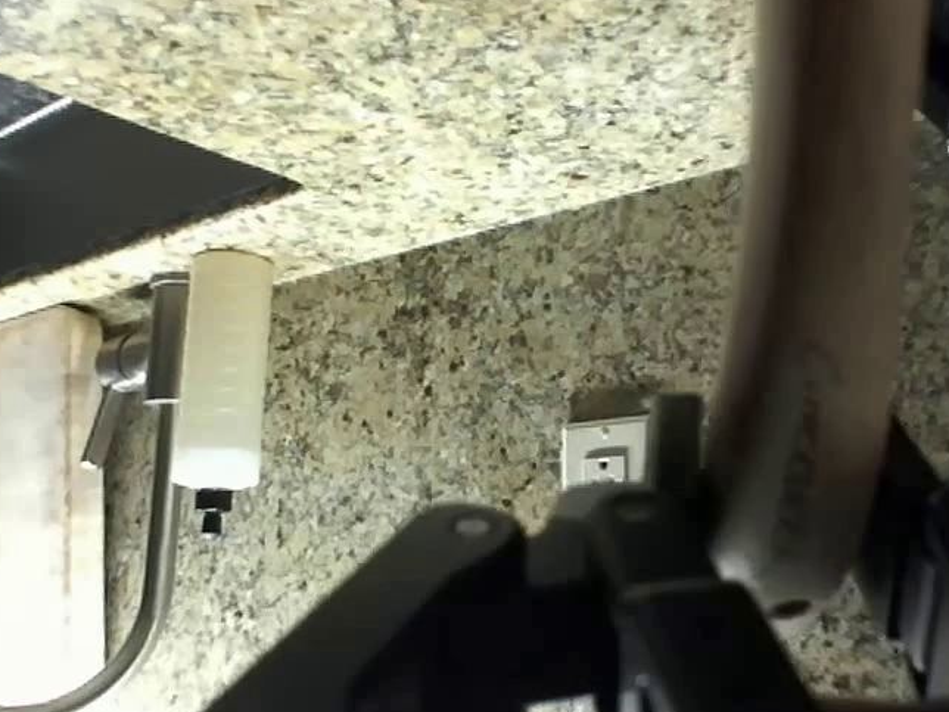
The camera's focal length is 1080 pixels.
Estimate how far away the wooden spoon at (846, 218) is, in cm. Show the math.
Physical span: about 2.0 cm
Edge pixels: (745, 211), (906, 223)
Span in the image = sqrt((906 - 745)^2 + (223 - 211)^2) = 161 px
Depth = focal length * physical span / span in the image = 1080 * 2.0 / 161 = 13.4 cm
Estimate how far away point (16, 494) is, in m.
1.00
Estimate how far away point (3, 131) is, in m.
1.01
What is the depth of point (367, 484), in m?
0.81
